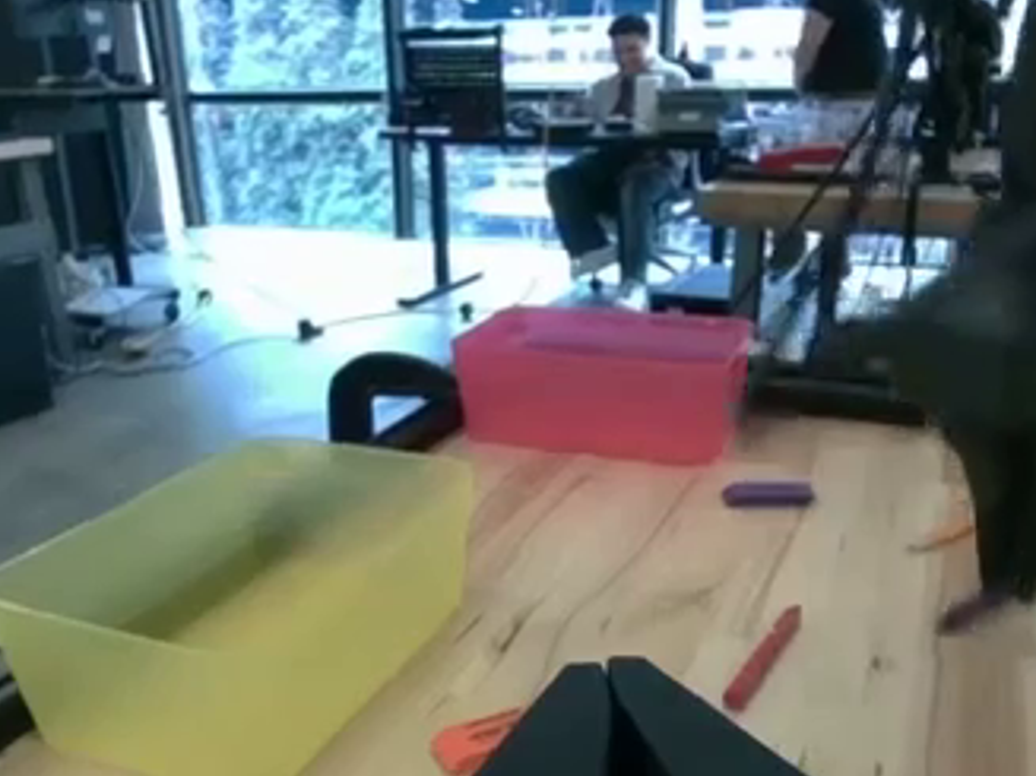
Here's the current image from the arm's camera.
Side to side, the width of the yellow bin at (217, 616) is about 19 centimeters.
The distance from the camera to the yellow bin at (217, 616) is 47 centimeters.
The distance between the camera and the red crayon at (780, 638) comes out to 45 centimeters.
